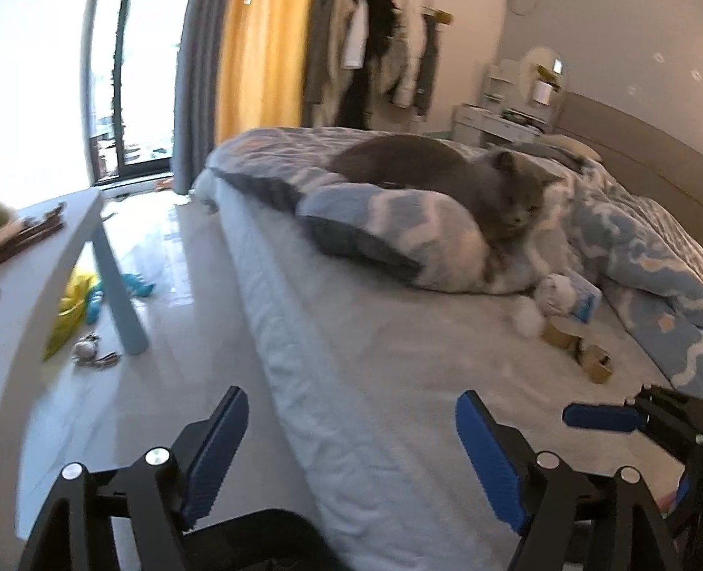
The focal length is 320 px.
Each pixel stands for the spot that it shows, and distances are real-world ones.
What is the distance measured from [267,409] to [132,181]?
1.834m

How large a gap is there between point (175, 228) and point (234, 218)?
796 millimetres

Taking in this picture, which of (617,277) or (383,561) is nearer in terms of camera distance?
(383,561)

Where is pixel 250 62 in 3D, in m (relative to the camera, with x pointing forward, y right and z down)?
(1.397, -0.539, -1.221)

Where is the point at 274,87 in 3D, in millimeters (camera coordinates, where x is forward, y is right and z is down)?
(1579, -436, -1146)

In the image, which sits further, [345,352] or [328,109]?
[328,109]

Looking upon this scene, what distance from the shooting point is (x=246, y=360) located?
31.27 inches

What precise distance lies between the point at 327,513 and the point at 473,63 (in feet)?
9.424

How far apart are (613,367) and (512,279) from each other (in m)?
0.186

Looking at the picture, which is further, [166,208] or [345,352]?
[166,208]

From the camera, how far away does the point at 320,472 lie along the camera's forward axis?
314 mm

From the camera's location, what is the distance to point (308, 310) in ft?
1.159

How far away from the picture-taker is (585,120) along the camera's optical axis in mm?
1484

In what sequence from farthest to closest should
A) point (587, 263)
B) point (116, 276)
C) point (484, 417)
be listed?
1. point (116, 276)
2. point (587, 263)
3. point (484, 417)

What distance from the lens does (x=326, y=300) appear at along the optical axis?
353 millimetres

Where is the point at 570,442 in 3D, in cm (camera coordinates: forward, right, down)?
(20.2, 18.4, 12.7)

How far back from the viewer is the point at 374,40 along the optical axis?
1.428 meters

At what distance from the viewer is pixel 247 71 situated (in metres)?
1.423

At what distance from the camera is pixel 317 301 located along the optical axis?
14.01 inches

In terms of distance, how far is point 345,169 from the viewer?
1.592 feet

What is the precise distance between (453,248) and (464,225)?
0.114ft

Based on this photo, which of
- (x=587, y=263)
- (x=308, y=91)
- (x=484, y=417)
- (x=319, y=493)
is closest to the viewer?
(x=484, y=417)

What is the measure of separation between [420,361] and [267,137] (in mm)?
780
